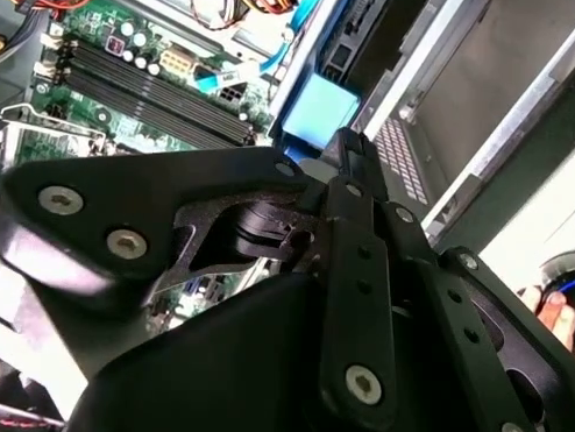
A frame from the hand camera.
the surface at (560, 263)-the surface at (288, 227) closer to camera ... The surface at (288, 227).
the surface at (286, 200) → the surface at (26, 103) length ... 11.0 in.
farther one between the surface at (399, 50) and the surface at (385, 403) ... The surface at (399, 50).
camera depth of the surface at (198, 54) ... 12.2 in.
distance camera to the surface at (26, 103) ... 12.5 in.
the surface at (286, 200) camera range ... 4.4 in.
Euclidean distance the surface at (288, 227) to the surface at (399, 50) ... 3.7 in.
